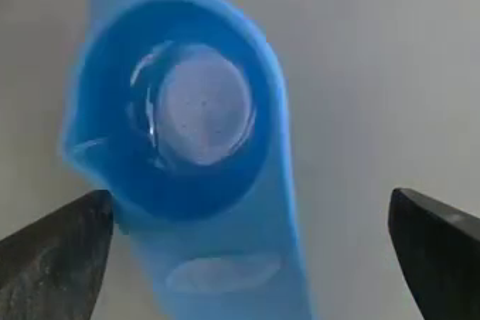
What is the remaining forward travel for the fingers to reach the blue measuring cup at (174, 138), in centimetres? 2.8 cm
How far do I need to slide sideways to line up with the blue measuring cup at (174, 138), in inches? 0.9 in left
